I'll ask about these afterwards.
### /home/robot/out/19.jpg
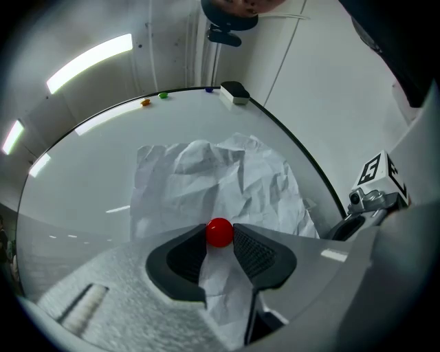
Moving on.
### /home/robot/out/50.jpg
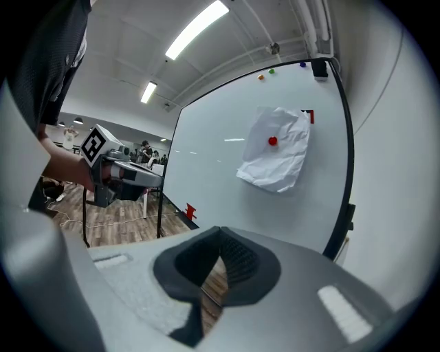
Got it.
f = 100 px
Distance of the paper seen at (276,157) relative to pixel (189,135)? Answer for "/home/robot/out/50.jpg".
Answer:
roughly 642 mm
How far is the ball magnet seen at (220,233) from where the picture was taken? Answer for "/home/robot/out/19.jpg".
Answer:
Depth: 97 mm.
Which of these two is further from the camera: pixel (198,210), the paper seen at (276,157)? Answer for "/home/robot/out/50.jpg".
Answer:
Looks like pixel (198,210).
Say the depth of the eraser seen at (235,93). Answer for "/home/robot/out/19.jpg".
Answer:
The depth is 253 mm.
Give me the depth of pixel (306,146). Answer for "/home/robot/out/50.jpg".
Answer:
About 248 mm.
